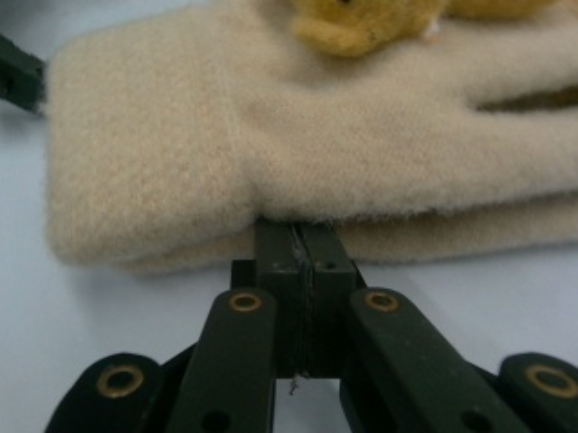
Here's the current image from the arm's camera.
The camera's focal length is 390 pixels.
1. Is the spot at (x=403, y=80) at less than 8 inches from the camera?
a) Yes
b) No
a)
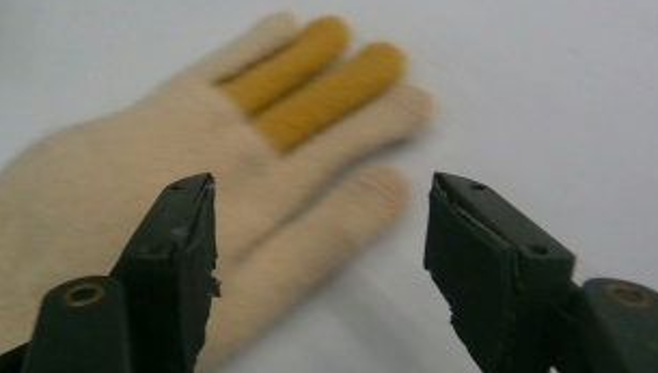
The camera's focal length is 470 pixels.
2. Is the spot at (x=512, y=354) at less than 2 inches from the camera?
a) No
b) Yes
a)
